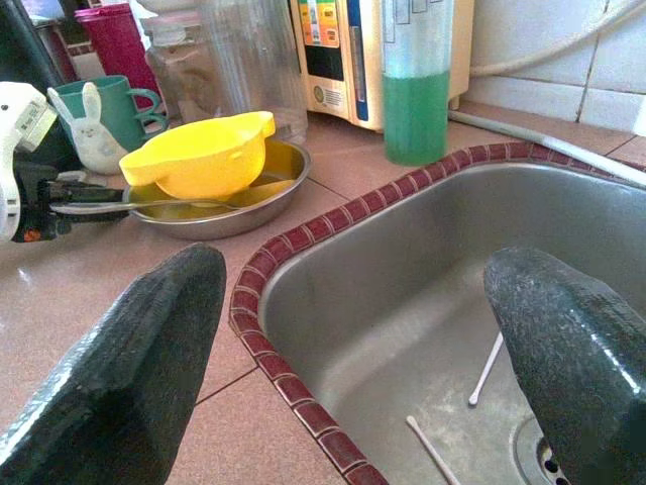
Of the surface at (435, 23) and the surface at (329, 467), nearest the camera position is the surface at (329, 467).
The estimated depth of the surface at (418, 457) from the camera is 31.3 cm.
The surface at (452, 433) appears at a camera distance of 32.5 cm.
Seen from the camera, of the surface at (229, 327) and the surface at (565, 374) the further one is the surface at (229, 327).
